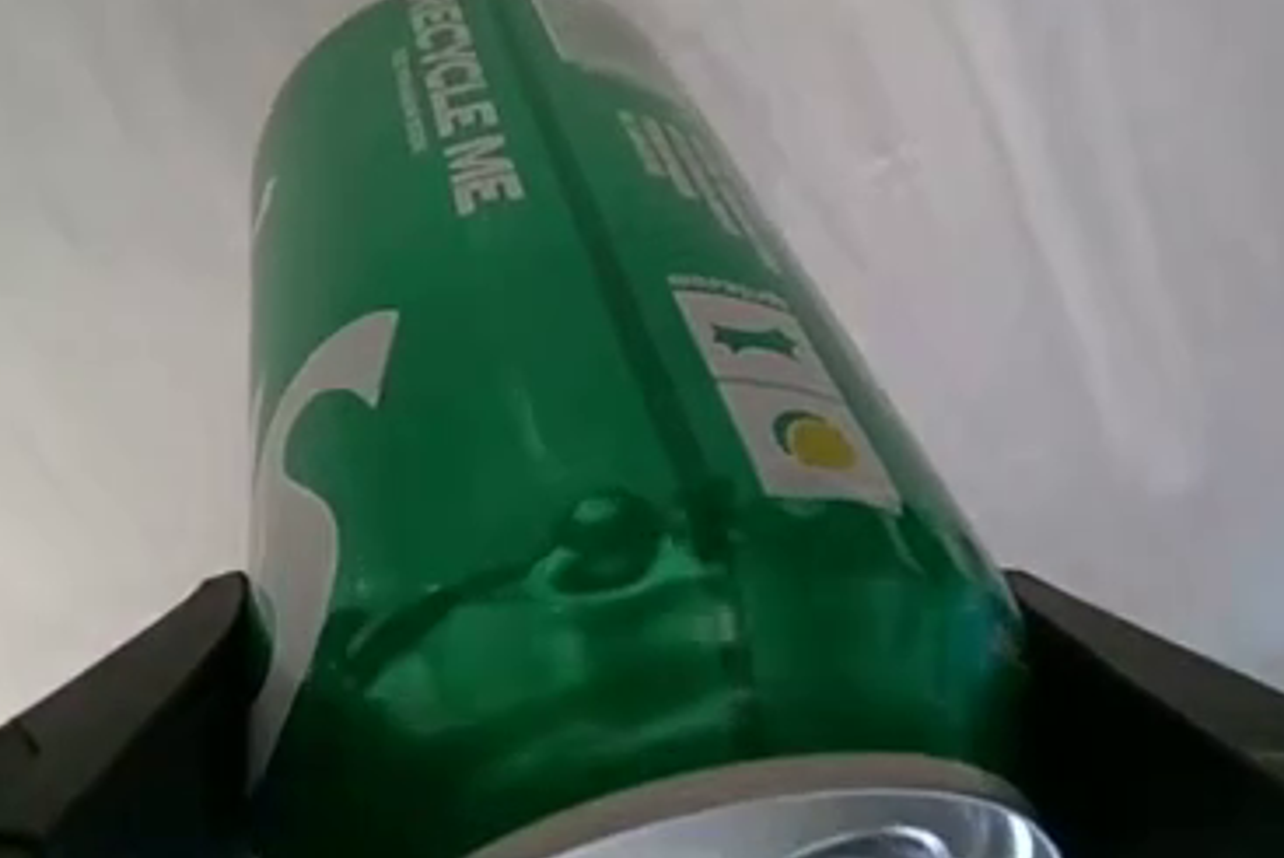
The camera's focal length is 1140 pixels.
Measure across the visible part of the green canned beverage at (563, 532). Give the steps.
Actual size ≈ 5.6 cm
Endpoints: (257, 536), (963, 528)
Apparent size = √((963 − 257)² + (536 − 528)²) = 706 px
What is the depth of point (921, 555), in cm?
8.0
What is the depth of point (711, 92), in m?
0.197
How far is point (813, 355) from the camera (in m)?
0.095
